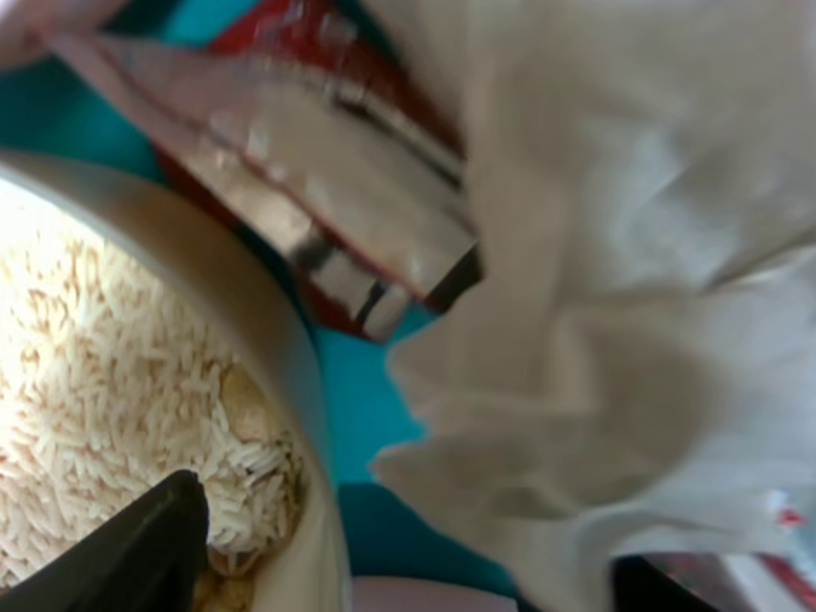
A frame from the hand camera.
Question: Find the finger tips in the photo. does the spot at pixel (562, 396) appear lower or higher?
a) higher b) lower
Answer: a

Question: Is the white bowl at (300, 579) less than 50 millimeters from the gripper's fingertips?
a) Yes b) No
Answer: a

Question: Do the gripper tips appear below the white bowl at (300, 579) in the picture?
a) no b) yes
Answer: a

